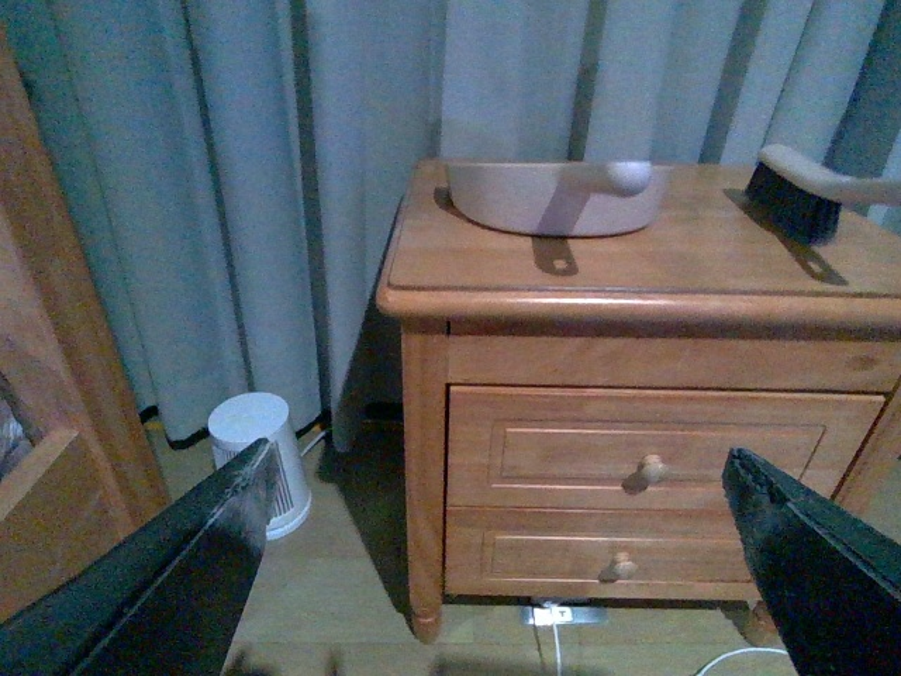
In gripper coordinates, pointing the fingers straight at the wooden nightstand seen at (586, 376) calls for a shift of 10.6 centimetres right and 18.7 centimetres down.
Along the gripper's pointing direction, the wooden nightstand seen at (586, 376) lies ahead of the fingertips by 31.5 centimetres.
